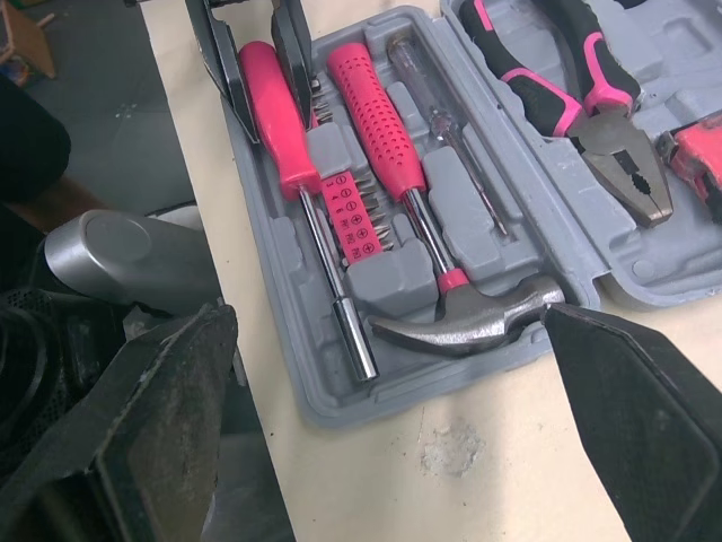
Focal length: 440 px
**How far is the hammer at pixel (474, 322) located from pixel (269, 107)? A rough figure will do.**
roughly 140 mm

**Which is further into the scene, pixel (569, 283) or pixel (269, 107)?**
pixel (269, 107)

**how far apart pixel (26, 342) and pixel (472, 230)
A rough figure will do.**
roughly 229 mm

